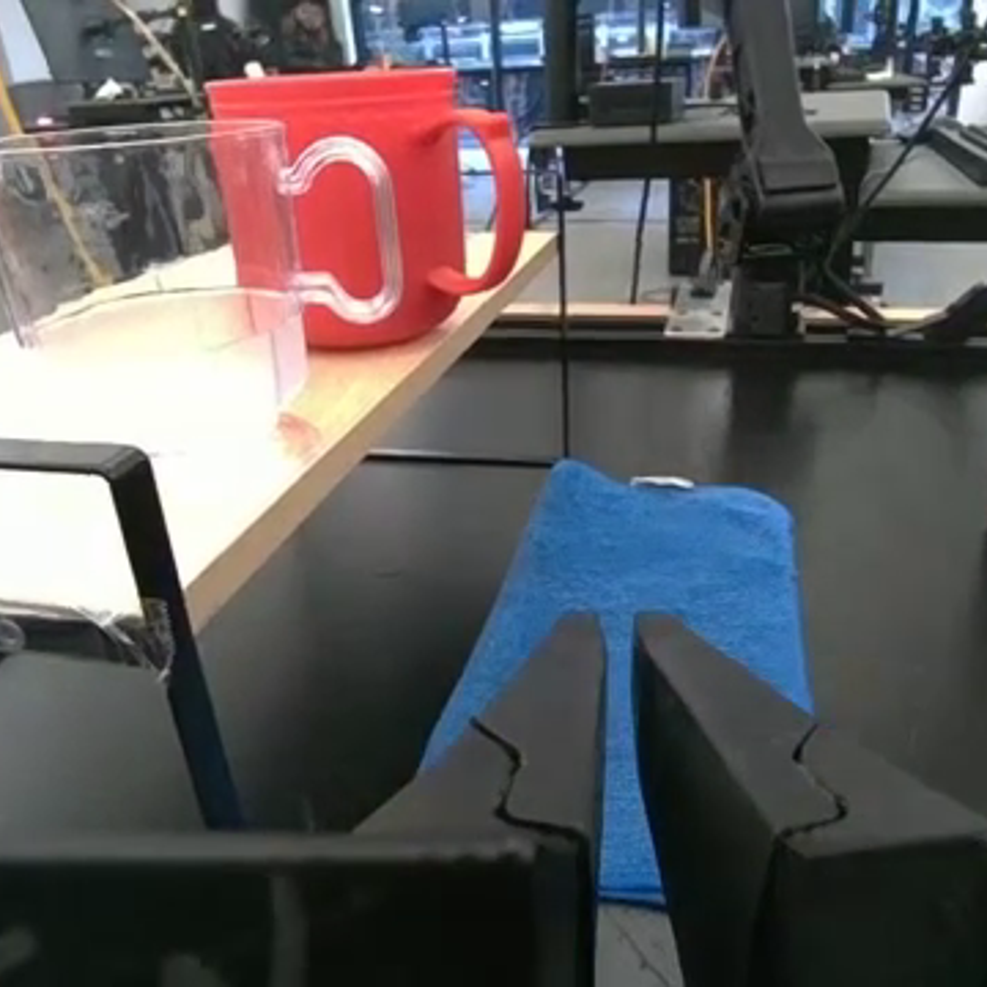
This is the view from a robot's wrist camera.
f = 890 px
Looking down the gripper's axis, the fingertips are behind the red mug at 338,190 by 14.2 cm.
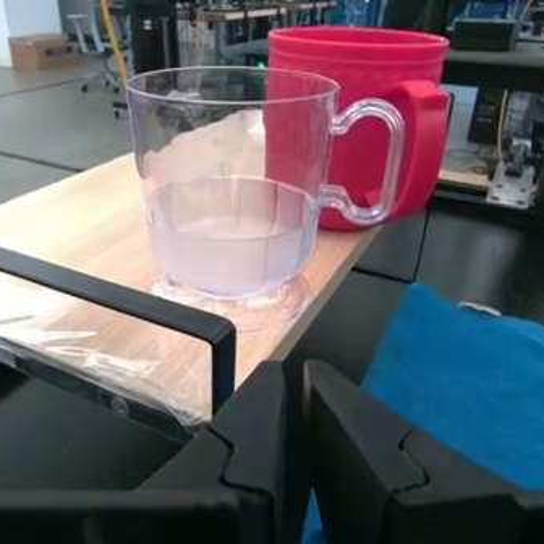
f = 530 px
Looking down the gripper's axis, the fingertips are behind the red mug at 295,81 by 12.3 cm.
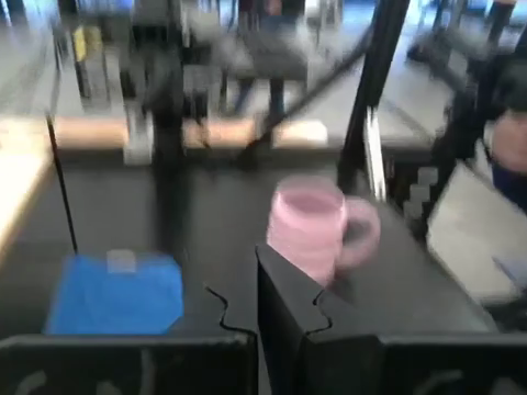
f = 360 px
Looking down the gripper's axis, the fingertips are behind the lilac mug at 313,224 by 25.2 cm.
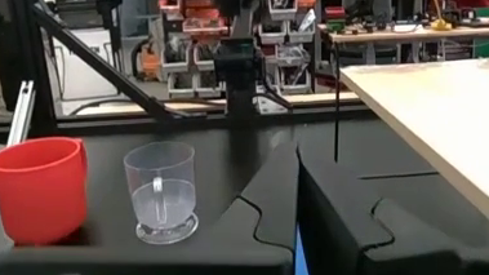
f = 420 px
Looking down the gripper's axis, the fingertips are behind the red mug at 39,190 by 24.7 cm.
